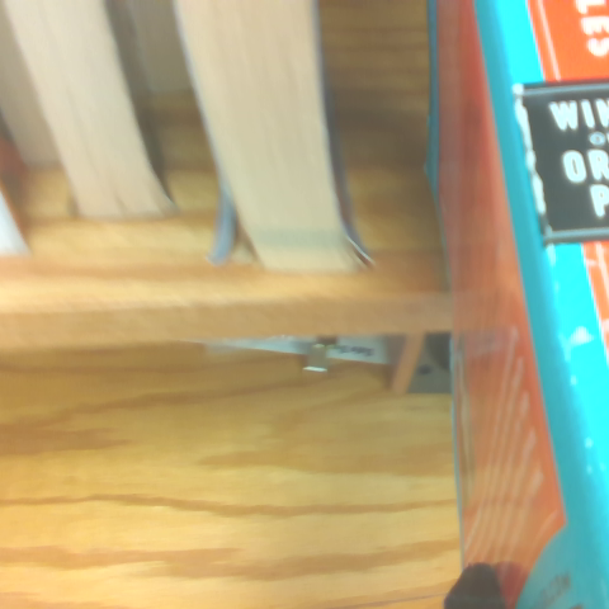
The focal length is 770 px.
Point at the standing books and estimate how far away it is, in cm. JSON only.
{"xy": [263, 127], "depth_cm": 18.2}
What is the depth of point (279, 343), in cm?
56.3
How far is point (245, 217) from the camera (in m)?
0.199
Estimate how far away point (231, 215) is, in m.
0.209
